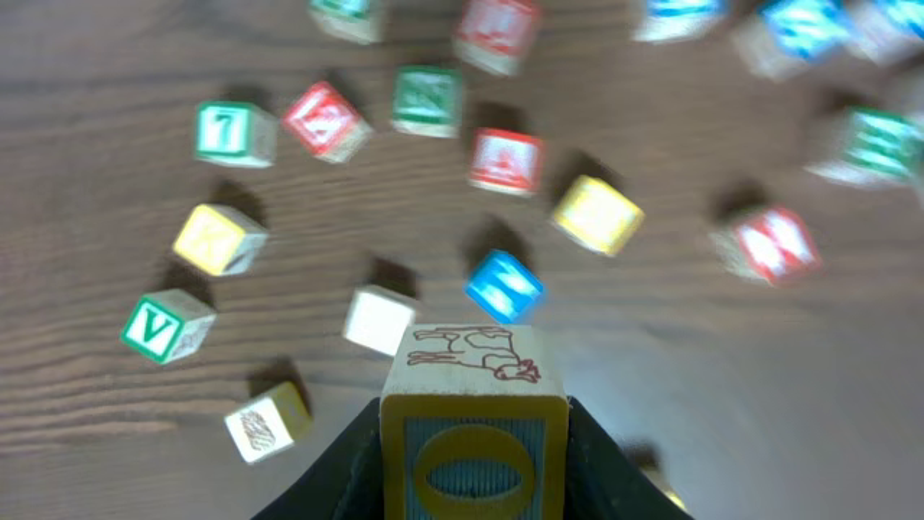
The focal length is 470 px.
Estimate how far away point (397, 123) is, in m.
0.261
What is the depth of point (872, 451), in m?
0.281
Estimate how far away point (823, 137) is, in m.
0.273
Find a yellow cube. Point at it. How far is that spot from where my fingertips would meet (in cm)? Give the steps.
Where the fingertips would meet: at (461, 426), depth ~ 9.5 cm
Yellow cube: at (598, 215), depth ~ 25.1 cm
Forward = object depth - fingertip depth = 25.1 - 9.5 = 15.6 cm
Right of the fingertips ~ 7.2 cm
Down from the fingertips ~ -5.8 cm
Distance = sqrt(forward**2 + right**2 + down**2) = sqrt(15.6**2 + 7.2**2 + (-5.8)**2) = 18.1 cm
